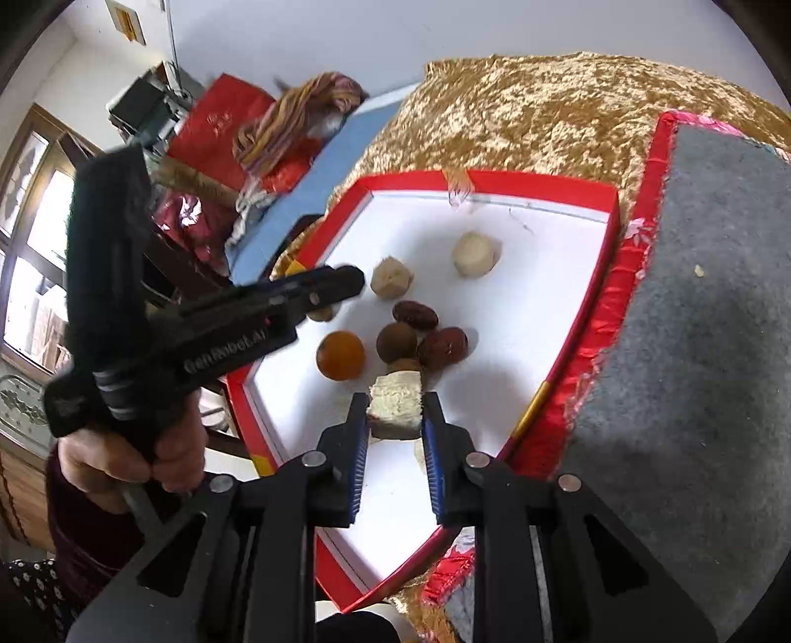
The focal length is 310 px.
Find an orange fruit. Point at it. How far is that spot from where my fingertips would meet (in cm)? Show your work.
Where the fingertips would meet: pixel (394, 411), depth ≈ 12.9 cm
Orange fruit: pixel (341, 353), depth ≈ 18.6 cm
Forward = object depth − fingertip depth = 18.6 − 12.9 = 5.7 cm
Right of the fingertips ≈ -3.2 cm
Down from the fingertips ≈ -2.0 cm
Total distance = √(forward² + right² + down²) = √(5.7² + (-3.2)² + (-2.0)²) = 6.8 cm
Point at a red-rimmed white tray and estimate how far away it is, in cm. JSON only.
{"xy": [520, 315], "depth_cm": 14.9}
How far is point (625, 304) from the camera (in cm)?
10.6
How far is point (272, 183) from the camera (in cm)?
56.2
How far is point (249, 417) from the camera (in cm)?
24.6
